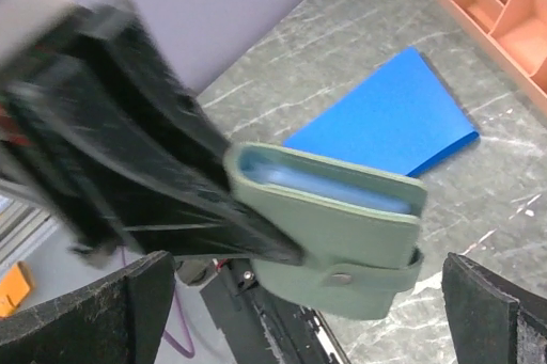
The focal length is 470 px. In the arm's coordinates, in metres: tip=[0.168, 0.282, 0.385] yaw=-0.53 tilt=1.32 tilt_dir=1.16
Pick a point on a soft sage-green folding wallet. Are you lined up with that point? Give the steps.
Soft sage-green folding wallet: pixel (359, 268)
Spot straight below the gripper: (385, 309)
Error right in the picture ≈ -0.003 m
Error up in the picture ≈ 0.012 m
Picture right, in the arm's axes = (cos(yaw), sin(yaw)) = (cos(-0.53), sin(-0.53)) = (0.863, -0.506)
Picture up, in the arm's axes = (-sin(yaw), cos(yaw)) = (0.506, 0.863)
Move = error right × picture right + error up × picture up = -0.003 × (0.863, -0.506) + 0.012 × (0.506, 0.863) = (0.003, 0.012) m
Target = tip + move = (0.168, 0.282) + (0.003, 0.012) = (0.171, 0.294) m
Length of the move = √(0.003² + 0.012²) = 0.012 m
Lined up (within 0.02 m)? 0.012 < 0.02, so yes
